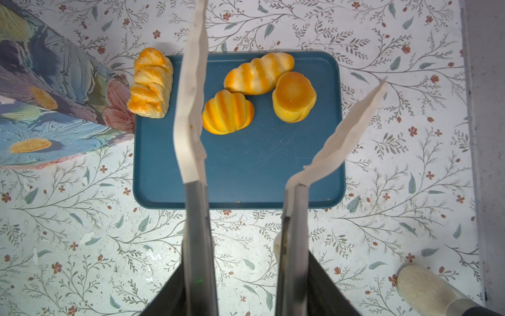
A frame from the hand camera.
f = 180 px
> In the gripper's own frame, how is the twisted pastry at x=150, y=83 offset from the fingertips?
left by 0.169 metres, then up by 0.053 metres, then forward by 0.262 metres
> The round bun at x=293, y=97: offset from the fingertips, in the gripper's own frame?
right by 0.070 metres, then up by 0.038 metres, then forward by 0.222 metres
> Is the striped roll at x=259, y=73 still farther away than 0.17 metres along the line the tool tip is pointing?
yep
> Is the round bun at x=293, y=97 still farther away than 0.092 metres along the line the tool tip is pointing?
yep
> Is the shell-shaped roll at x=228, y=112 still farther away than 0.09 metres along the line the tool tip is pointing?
yep
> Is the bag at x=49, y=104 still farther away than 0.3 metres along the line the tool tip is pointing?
nope
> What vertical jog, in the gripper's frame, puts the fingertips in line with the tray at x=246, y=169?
down by 0.081 metres
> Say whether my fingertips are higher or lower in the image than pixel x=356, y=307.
higher
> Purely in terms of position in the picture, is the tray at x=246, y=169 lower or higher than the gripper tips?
higher
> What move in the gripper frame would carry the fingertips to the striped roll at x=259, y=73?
right by 0.018 metres, then up by 0.067 metres, then forward by 0.264 metres
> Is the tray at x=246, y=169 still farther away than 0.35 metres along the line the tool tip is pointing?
nope
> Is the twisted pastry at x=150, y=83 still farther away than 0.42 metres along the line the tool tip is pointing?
nope
